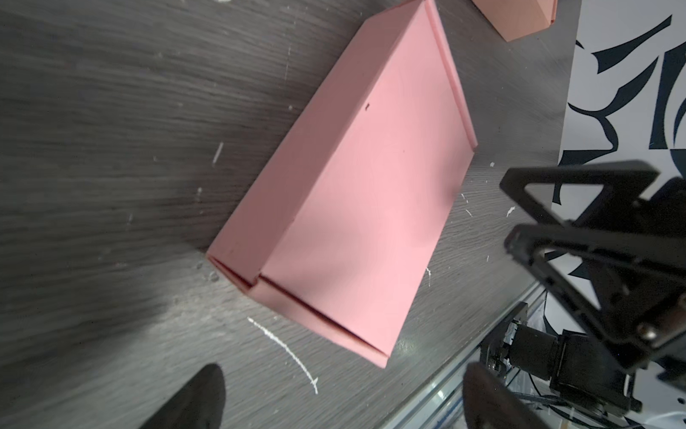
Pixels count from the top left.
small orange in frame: no
pink box in view: yes
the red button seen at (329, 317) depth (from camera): not in the image
the spot at (376, 119) depth from viewpoint: 13 cm
